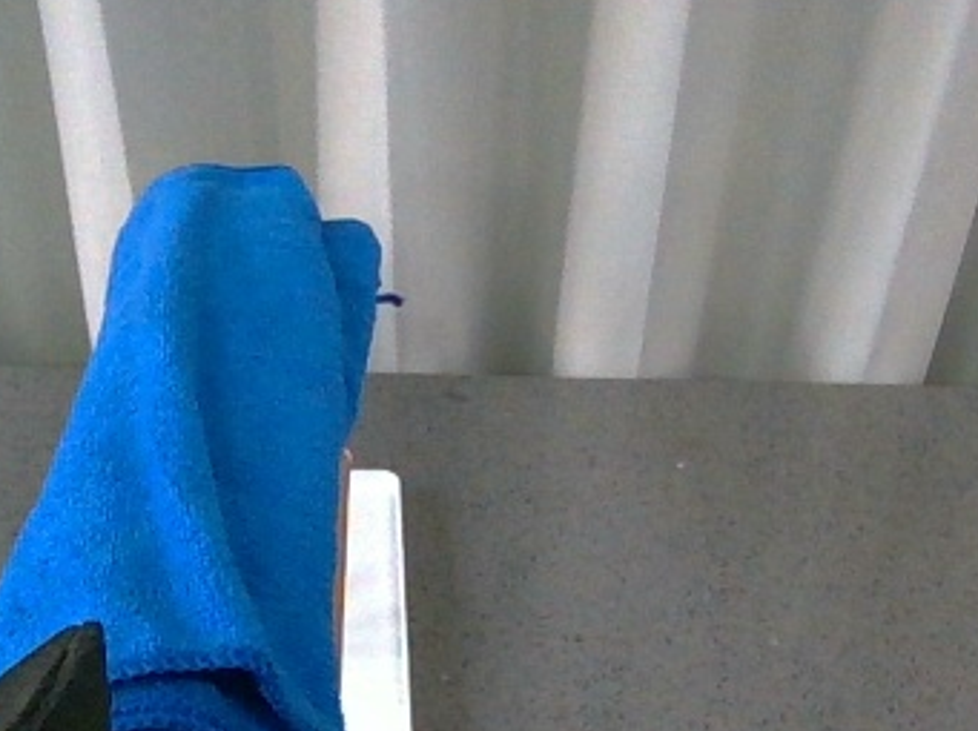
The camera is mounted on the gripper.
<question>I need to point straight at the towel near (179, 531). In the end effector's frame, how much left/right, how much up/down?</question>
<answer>Left 0.076 m, down 0.088 m.</answer>
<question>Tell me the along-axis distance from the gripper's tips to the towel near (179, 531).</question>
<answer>0.147 m.</answer>
